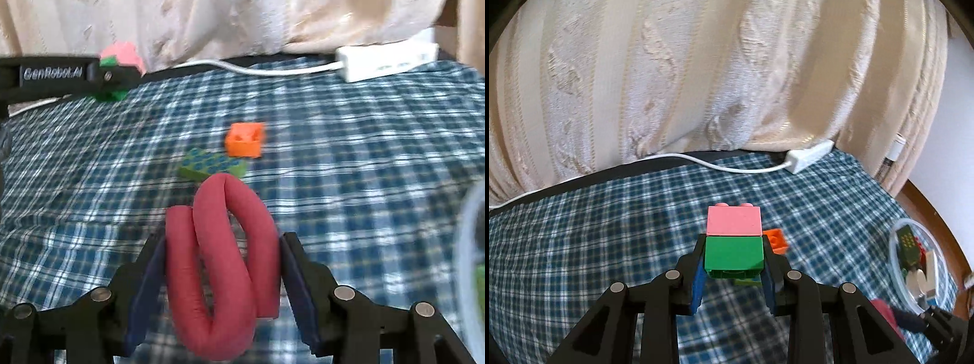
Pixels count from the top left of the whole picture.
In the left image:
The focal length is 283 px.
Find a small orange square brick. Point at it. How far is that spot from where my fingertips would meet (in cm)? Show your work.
Where the fingertips would meet: pixel (227, 243), depth ≈ 12.9 cm
Small orange square brick: pixel (245, 139), depth ≈ 26.9 cm
Forward = object depth − fingertip depth = 26.9 − 12.9 = 14.0 cm
Right of the fingertips ≈ 1.8 cm
Down from the fingertips ≈ -6.1 cm
Straight-line distance = √(forward² + right² + down²) = √(14.0² + 1.8² + (-6.1)²) = 15.4 cm
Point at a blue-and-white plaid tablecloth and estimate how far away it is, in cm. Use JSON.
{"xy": [383, 174], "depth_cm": 22.5}
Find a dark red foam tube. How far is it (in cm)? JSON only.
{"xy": [219, 265], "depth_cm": 10.0}
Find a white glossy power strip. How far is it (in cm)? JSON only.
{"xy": [388, 59], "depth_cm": 33.8}
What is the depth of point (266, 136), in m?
0.299
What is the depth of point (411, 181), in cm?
21.0
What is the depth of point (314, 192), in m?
0.228
